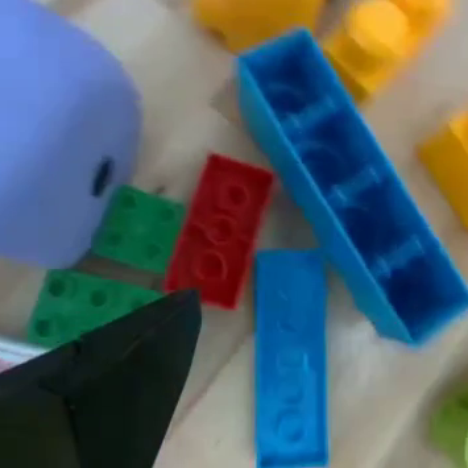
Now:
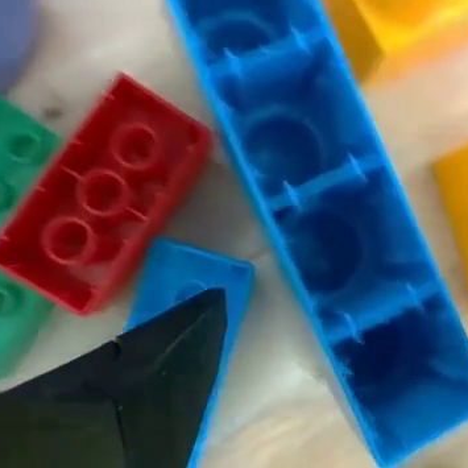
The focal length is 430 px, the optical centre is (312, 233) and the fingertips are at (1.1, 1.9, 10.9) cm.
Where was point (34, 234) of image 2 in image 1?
[187, 267]
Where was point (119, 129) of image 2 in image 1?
[220, 188]
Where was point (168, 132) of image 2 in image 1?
[251, 182]
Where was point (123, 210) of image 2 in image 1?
[237, 237]
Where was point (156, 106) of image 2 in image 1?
[241, 167]
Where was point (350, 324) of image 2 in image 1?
[384, 266]
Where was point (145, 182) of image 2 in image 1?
[245, 216]
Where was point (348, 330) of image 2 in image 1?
[383, 270]
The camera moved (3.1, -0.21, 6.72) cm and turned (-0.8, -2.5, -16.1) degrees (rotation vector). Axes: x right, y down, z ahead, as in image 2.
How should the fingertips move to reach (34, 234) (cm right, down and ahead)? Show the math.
Match in image 1: (187, 267)
Lens distortion: small
Without the rotation = (187, 267) rotated by (0.8, 2.5, 16.1) degrees = (203, 228)
Shift in x = 203 − 34 = 169 px
Pixels from centre = 203 − 312 = -109 px
Depth = (focal length × move right − pixels from centre × move ahead) ÷ shift = (430 × 3.1 − (-109) × 6.72) ÷ 169 = (1333 − (-732.48)) ÷ 169 = 2065.48 ÷ 169 = 12.2 cm
Right of the camera = (x − centre x) × depth ÷ focal length = (34 − 312) × 12.2 ÷ 430 = -7.9 cm
Down from the camera = (y − centre y) × depth ÷ focal length = (234 − 233) × 12.2 ÷ 430 = 0.0 cm
From the fingertips = (right, down, depth) − fingertips = (-7.9, 0.0, 12.2) − (1.1, 1.9, 10.9) = (-9.0, -1.9, 1.3) cm
If I closed now, would that point be between the fingertips? no
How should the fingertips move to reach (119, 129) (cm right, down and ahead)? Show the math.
Match in image 1: (220, 188)
Lens distortion: small
Without the rotation = (220, 188) rotated by (0.8, 2.5, 16.1) degrees = (256, 161)
Shift in x = 256 − 119 = 137 px
Pixels from centre = 256 − 312 = -56 px
Depth = (focal length × move right − pixels from centre × move ahead) ÷ shift = (430 × 3.1 − (-56) × 6.72) ÷ 137 = (1333 − (-376.32)) ÷ 137 = 1709.32 ÷ 137 = 12.5 cm
Right of the camera = (x − centre x) × depth ÷ focal length = (119 − 312) × 12.5 ÷ 430 = -5.6 cm
Down from the camera = (y − centre y) × depth ÷ focal length = (129 − 233) × 12.5 ÷ 430 = -3.0 cm
From the fingertips = (right, down, depth) − fingertips = (-5.6, -3.0, 12.5) − (1.1, 1.9, 10.9) = (-6.7, -4.9, 1.6) cm
If I closed now, would that point be between the fingertips? no
